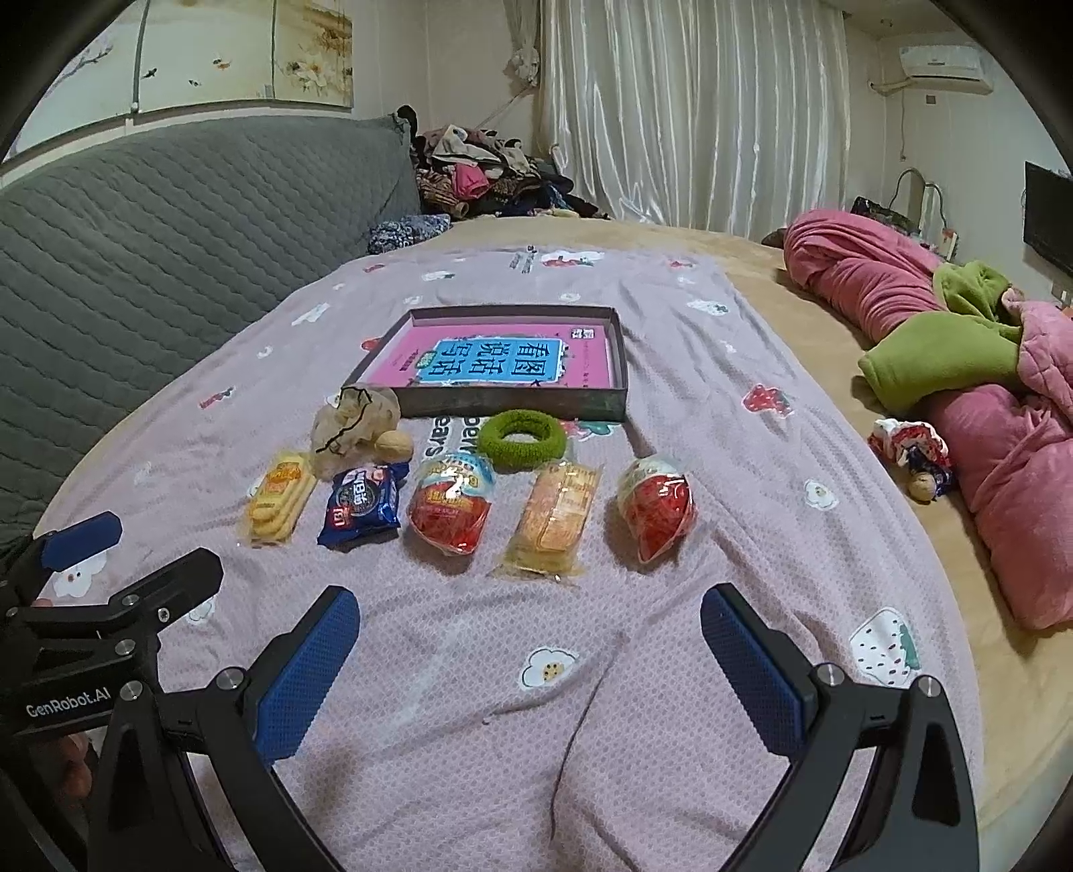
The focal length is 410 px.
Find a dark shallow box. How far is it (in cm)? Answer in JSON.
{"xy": [590, 395], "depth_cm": 39.1}
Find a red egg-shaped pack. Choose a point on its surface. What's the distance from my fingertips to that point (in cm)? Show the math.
Where the fingertips would meet: at (536, 582), depth ≈ 12.9 cm
Red egg-shaped pack: at (654, 492), depth ≈ 25.2 cm
Forward = object depth − fingertip depth = 25.2 − 12.9 = 12.3 cm
Right of the fingertips ≈ 7.5 cm
Down from the fingertips ≈ -2.2 cm
Total distance = √(forward² + right² + down²) = √(12.3² + 7.5² + (-2.2)²) = 14.6 cm
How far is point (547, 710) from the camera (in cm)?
19.1
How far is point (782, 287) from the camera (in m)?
0.807
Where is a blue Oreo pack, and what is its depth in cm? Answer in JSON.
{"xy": [363, 504], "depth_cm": 28.9}
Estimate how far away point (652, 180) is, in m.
2.046
